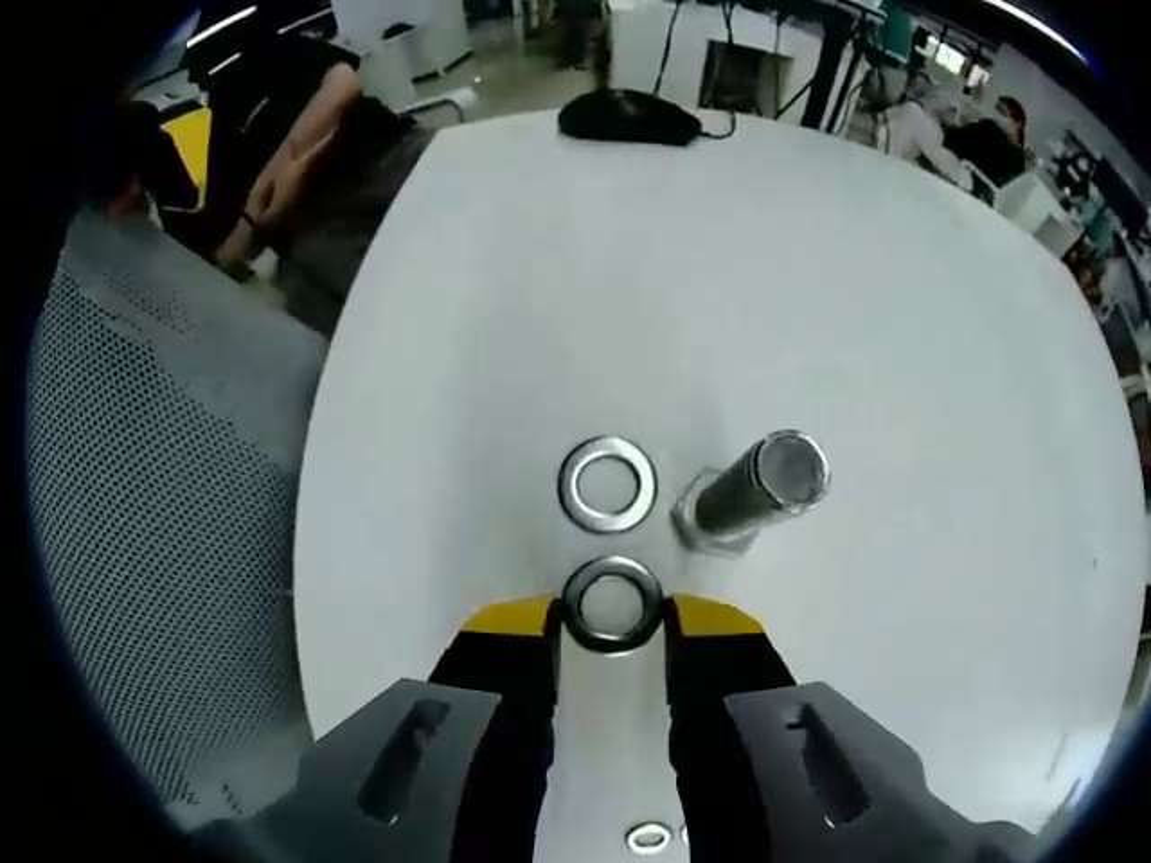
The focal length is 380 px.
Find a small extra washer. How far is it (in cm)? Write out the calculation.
Location: (601, 448)
Endpoints: (606, 437), (606, 533)
Span in the image = 533 - 437 = 96 px
True span ≈ 3.6 cm
Distance from the camera = focal length * true span / span in the image = 380 * 3.6 / 96 = 14.2 cm
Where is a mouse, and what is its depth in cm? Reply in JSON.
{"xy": [601, 115], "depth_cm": 21.4}
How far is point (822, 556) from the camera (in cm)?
12.6
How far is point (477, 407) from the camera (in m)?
0.153
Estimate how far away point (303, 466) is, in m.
0.146
